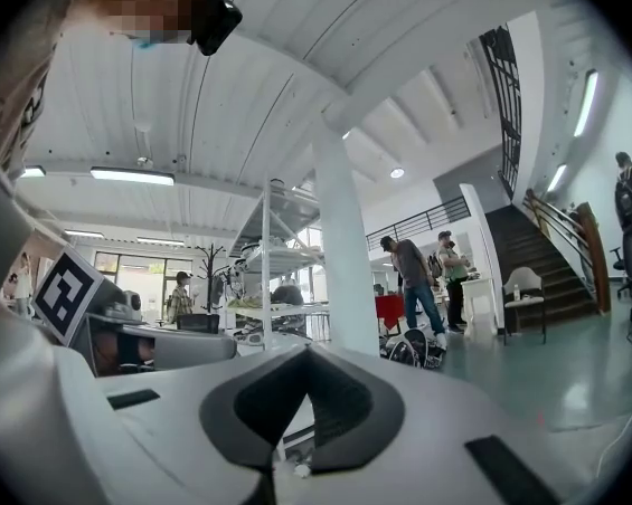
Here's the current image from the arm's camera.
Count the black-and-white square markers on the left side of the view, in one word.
One
In this image, which is closer: the white pillar at <345, 263> or the point at <310, 101>?
the white pillar at <345, 263>
What's the extra depth of the point at <154, 273> beyond the point at <385, 302>?
approximately 5.2 feet
What is the depth value of the point at <454, 285>?
approximately 6.8 feet
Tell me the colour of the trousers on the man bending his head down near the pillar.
His trousers are blue.
Please estimate how far the white pillar at <345, 263> lies from the point at <154, 273>.
approximately 18.7 feet
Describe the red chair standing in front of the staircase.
That chair is white, not red.
